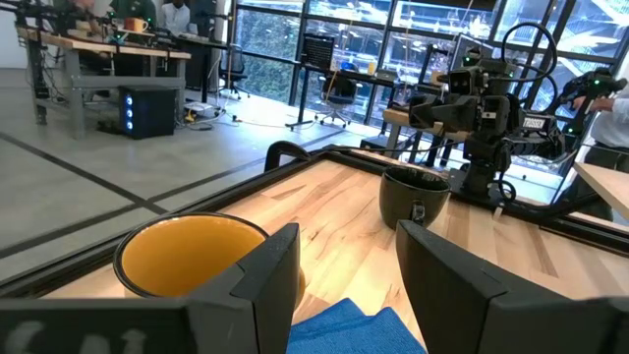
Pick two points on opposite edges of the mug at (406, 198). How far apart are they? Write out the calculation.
Actual span ≈ 10.3 cm
Edges: (380, 195), (443, 203)
Span in pixels = √((443 - 380)² + (203 - 195)²) = 64 px
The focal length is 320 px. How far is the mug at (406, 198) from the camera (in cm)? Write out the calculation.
Depth = focal length · actual span / span in pixels = 320 · 10.3 / 64 = 51.5 cm
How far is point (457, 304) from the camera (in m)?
0.07
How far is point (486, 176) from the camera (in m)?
0.69
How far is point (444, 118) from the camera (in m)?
0.53
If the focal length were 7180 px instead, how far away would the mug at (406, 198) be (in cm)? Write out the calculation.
Depth = focal length · actual span / span in pixels = 7180 · 10.3 / 64 = 1155.5 cm
